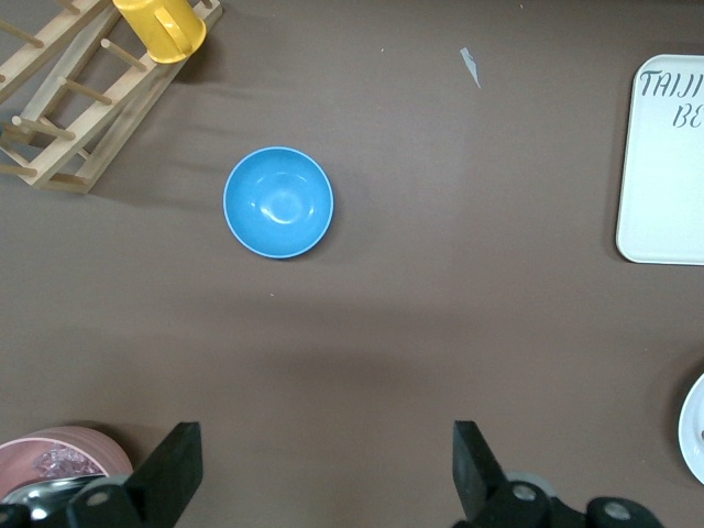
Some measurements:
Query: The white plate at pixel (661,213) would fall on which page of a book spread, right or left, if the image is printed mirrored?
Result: Left
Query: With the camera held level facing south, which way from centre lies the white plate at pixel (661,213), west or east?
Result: West
